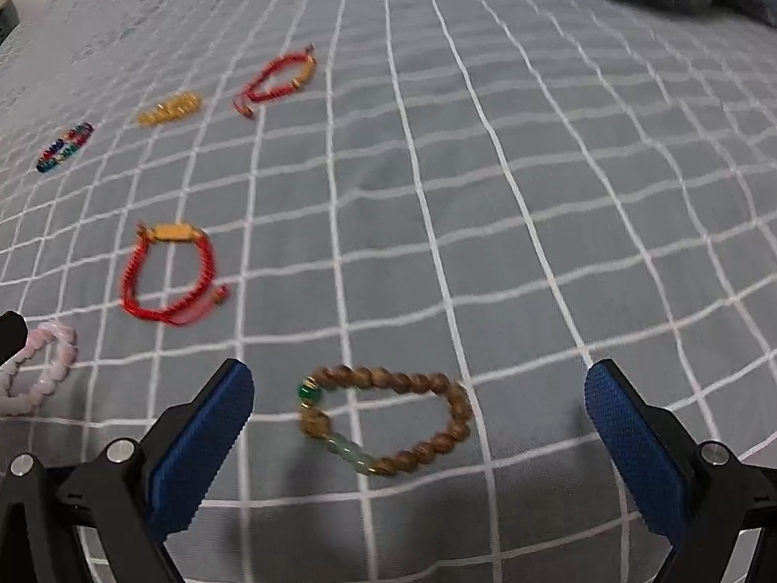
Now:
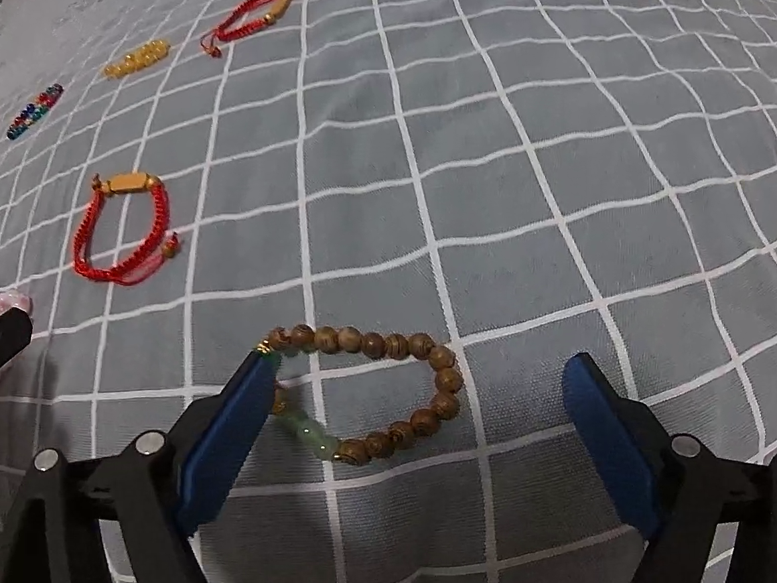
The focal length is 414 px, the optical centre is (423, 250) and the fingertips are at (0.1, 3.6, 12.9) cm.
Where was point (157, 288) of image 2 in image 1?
[207, 330]
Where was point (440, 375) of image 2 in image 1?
[454, 406]
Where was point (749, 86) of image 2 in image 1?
[726, 150]
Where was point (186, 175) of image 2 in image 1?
[229, 230]
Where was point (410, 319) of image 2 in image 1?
[430, 362]
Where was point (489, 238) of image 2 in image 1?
[494, 296]
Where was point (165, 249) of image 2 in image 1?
[214, 296]
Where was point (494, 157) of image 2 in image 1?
[499, 228]
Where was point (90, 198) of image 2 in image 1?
[135, 243]
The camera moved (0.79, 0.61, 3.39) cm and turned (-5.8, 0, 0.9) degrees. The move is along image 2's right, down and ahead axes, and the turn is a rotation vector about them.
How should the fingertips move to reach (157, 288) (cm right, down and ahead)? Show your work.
Same point in image 1: (207, 330)
Lens distortion: too large to triangulate
Depth ≈ 14.6 cm
Right of the camera ≈ -11.1 cm
Down from the camera ≈ 1.6 cm
From the fingertips = (right, down, depth) - fingertips = (-11.1, 1.6, 14.6) - (0.1, 3.6, 12.9) = (-11.2, -2.0, 1.7) cm
Would closing now pinch that exact spot? no
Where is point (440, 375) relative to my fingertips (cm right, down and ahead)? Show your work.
Same point in image 1: (454, 406)
Lens distortion: too large to triangulate
Depth ≈ 12.4 cm
Right of the camera ≈ 0.5 cm
Down from the camera ≈ 3.9 cm
From the fingertips = (right, down, depth) - fingertips = (0.5, 3.9, 12.4) - (0.1, 3.6, 12.9) = (0.4, 0.3, -0.5) cm
Would closing now pinch that exact spot? yes
